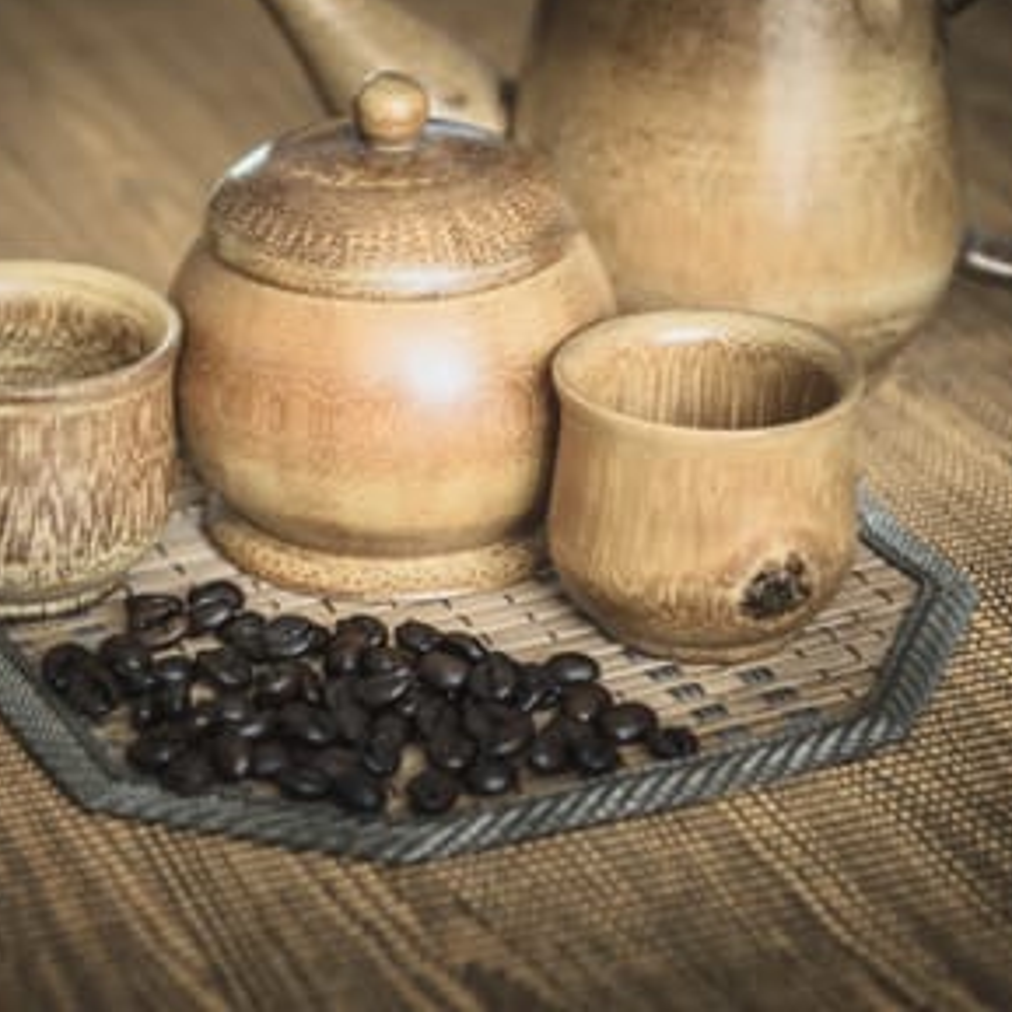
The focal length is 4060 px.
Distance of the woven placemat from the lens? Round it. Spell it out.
seventy-eight centimetres
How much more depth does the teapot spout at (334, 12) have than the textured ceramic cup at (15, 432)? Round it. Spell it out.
eleven centimetres
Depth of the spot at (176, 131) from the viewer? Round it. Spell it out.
one hundred five centimetres
